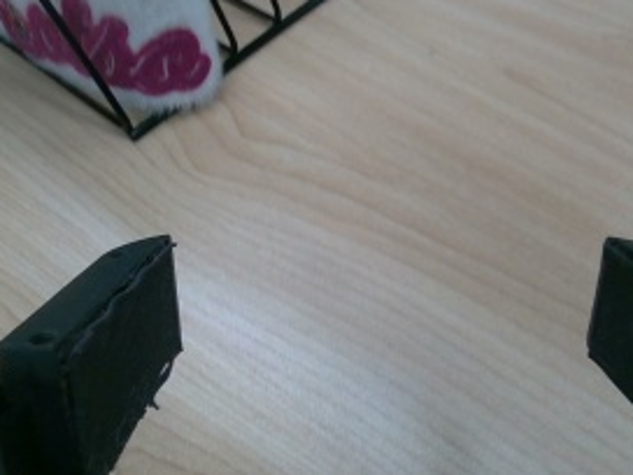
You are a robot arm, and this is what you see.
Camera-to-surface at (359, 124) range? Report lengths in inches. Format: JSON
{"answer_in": 8.6}
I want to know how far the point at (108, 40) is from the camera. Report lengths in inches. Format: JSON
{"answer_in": 7.5}
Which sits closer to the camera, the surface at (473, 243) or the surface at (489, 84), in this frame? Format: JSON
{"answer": "surface at (473, 243)"}
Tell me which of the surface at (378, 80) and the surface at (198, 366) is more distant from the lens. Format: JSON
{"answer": "surface at (378, 80)"}
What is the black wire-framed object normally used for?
Holding or storing items.
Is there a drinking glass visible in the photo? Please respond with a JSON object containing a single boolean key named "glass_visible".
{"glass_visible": false}
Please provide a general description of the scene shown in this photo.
The photo shows a light wooden surface with a visible grain, most of which is empty. At the upper left, a black wire-framed holder contains a fuzzy white item with a dark pink pattern. Two dark gripper fingers are visible at the left and right edges of the view.
